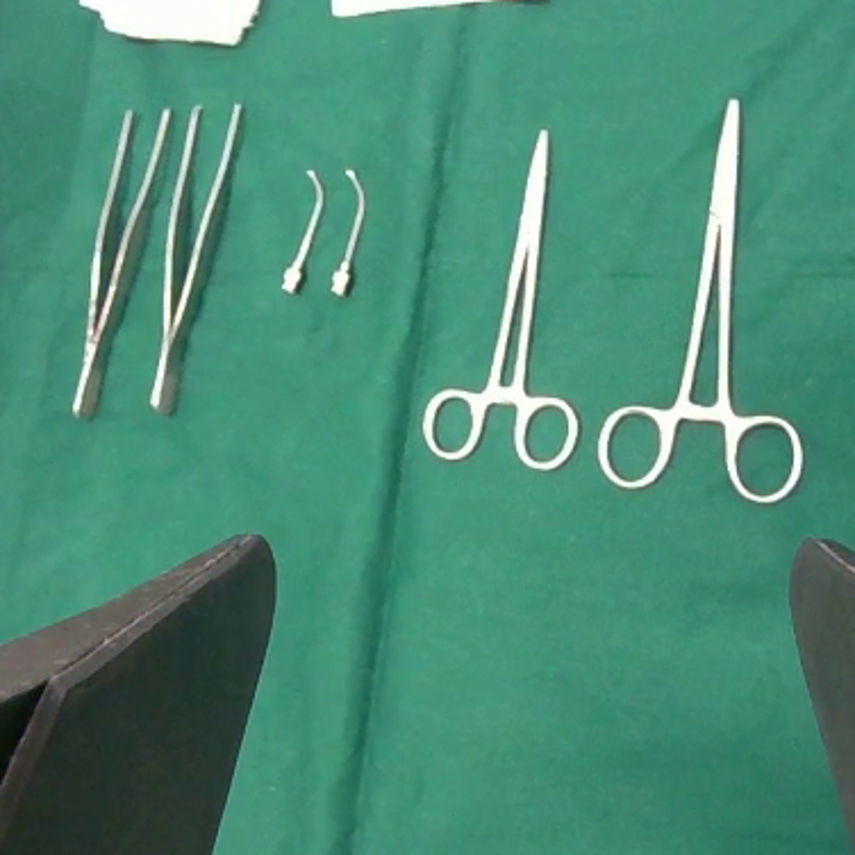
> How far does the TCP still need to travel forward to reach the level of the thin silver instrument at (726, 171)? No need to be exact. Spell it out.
nineteen centimetres
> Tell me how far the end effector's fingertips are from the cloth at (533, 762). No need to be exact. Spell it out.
eighteen centimetres
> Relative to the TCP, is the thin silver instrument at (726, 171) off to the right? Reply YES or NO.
YES
